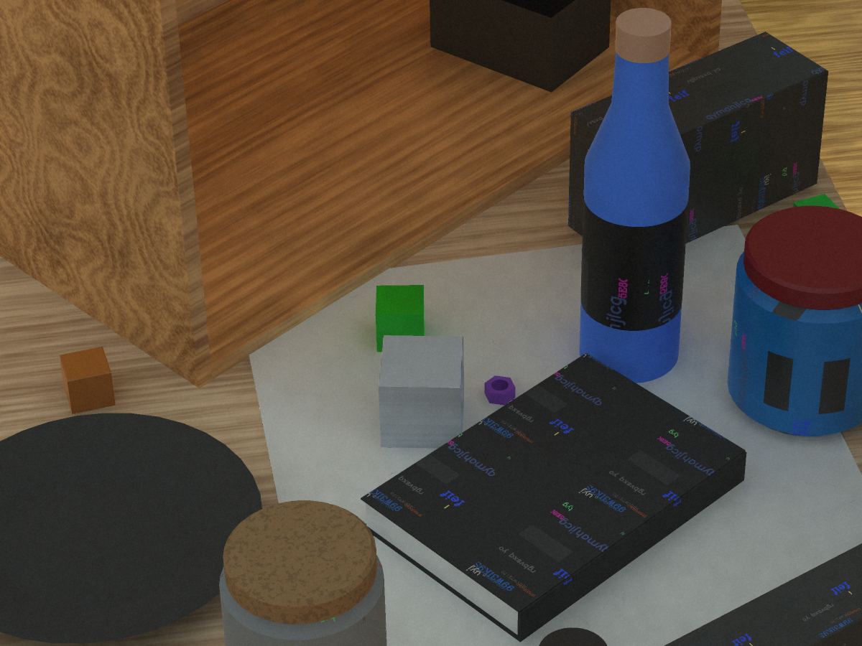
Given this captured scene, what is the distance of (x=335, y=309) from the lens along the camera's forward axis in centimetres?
146.1

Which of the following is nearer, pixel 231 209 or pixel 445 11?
pixel 231 209

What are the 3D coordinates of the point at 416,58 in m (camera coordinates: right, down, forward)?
(-0.010, -0.188, 1.674)

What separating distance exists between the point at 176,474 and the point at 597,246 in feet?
0.896

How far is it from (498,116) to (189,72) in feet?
0.740

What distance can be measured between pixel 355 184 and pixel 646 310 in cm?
26.8

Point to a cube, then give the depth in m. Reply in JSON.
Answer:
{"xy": [421, 390], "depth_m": 1.331}

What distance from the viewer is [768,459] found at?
1.345m

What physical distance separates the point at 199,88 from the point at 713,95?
1.243ft

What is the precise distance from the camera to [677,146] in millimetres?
1318

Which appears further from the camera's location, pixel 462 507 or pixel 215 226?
pixel 215 226

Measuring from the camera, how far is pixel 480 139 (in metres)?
1.591

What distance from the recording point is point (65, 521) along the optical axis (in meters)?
1.311

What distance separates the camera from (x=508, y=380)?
1.391 metres

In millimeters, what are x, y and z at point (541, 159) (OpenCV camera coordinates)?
(74, -109, 1571)

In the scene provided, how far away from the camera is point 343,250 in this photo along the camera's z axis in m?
1.494

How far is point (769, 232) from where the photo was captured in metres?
1.334

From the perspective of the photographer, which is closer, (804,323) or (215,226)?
(804,323)
